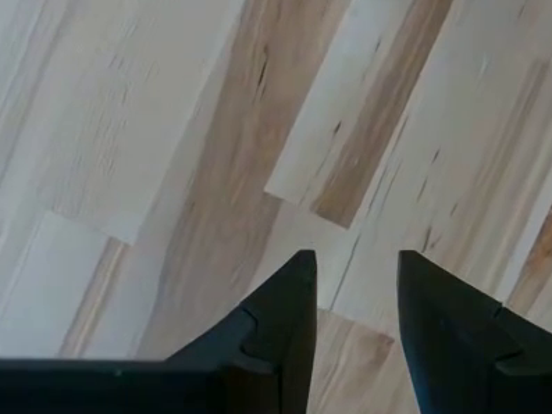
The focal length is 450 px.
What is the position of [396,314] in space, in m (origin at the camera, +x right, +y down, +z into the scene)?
(0.059, 0.052, 0.215)

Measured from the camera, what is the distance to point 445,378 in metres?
0.073

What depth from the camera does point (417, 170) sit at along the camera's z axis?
0.208 metres

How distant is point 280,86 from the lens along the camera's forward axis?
206mm

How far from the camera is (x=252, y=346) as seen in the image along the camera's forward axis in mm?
63

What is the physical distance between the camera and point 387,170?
20.9cm

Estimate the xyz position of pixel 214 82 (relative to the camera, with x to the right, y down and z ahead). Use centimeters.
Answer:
(-2.7, -5.6, 20.6)

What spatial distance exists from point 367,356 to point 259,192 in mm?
95

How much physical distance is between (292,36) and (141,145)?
85mm

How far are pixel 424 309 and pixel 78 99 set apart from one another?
0.184 metres

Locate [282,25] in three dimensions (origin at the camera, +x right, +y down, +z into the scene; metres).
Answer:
(0.003, -0.083, 0.203)

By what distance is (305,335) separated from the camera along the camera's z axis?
0.076 m

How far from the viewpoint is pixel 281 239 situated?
213 mm

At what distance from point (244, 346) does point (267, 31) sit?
172 millimetres

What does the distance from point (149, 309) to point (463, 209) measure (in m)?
0.156

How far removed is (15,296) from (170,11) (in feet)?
0.481

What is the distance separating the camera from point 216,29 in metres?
0.204

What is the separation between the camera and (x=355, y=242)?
0.212 m
